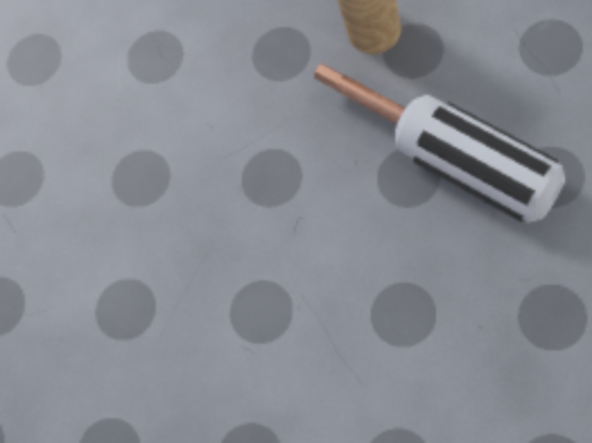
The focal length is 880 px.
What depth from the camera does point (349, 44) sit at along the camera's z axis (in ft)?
1.092

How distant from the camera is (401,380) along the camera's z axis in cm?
28.9

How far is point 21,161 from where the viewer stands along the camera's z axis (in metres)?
0.346

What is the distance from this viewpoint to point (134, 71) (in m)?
0.348
